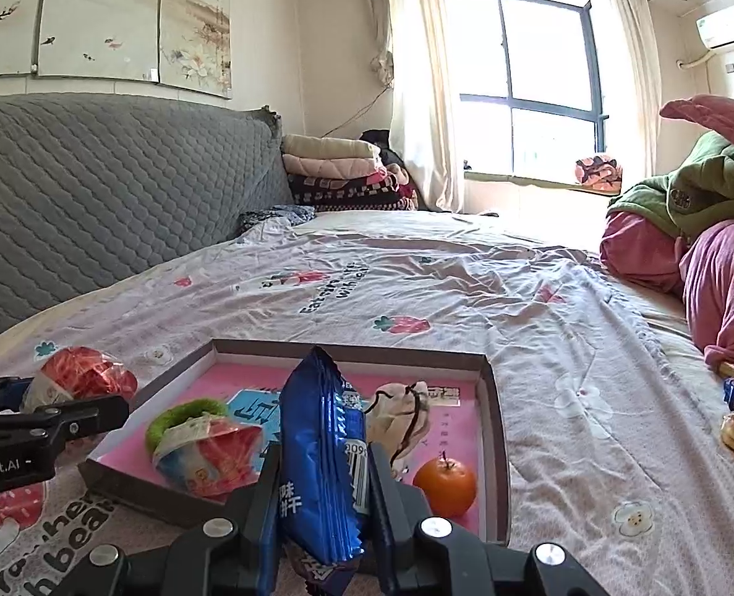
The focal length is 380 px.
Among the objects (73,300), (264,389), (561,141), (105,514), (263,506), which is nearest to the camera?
(263,506)

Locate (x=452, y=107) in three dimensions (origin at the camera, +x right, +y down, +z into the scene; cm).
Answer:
(63.2, -138.4, 245.4)

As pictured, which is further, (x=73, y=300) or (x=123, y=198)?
(x=123, y=198)

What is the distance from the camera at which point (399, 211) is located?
1799 millimetres

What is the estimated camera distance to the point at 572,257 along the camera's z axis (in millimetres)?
824

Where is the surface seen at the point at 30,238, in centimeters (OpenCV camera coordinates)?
(-71.8, -16.8, 58.0)

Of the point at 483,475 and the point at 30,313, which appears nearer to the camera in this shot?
the point at 483,475

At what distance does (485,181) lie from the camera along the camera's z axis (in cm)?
272.8

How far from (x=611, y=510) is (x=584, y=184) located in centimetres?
293.4

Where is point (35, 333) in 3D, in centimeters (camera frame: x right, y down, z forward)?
(-58.1, 3.6, 48.0)

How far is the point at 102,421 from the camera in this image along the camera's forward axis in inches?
5.60

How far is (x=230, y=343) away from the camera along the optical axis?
0.409 metres

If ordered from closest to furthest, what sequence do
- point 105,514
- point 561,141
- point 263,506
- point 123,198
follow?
point 263,506
point 105,514
point 123,198
point 561,141

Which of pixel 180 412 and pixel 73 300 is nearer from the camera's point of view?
pixel 180 412

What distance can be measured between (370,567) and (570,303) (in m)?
0.543

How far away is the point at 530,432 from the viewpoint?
28.0 cm

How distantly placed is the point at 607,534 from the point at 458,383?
20.3 centimetres

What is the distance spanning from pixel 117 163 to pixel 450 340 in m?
0.978

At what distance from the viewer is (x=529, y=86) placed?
9.624 ft

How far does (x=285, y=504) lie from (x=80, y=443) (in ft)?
0.437

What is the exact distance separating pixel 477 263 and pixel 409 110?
2139mm

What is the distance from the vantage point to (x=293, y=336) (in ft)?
1.592

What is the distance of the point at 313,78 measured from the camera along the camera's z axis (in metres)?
2.627
